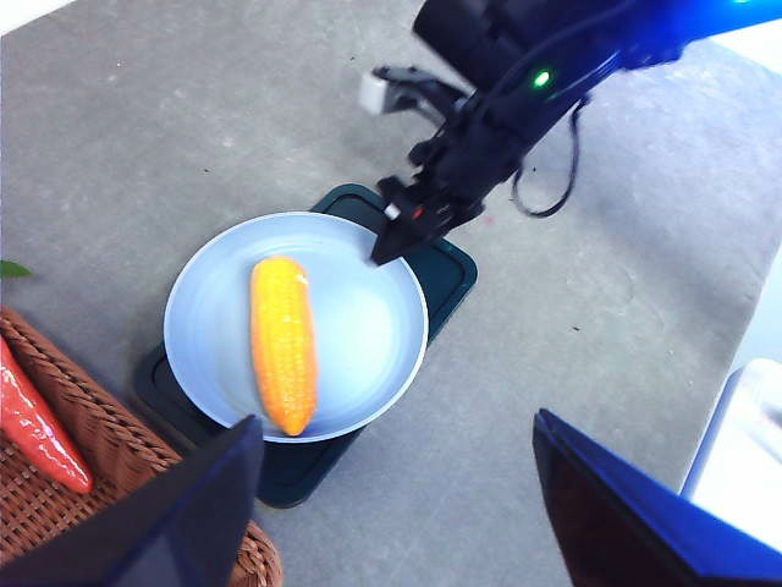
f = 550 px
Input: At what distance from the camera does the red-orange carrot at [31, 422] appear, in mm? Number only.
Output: 355
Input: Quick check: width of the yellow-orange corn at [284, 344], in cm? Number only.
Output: 4.8
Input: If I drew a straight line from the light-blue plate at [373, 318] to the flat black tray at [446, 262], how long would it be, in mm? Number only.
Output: 94
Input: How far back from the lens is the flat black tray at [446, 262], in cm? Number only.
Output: 51.6
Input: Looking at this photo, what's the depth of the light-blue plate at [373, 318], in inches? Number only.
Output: 18.6
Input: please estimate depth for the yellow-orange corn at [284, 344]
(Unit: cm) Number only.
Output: 41.4
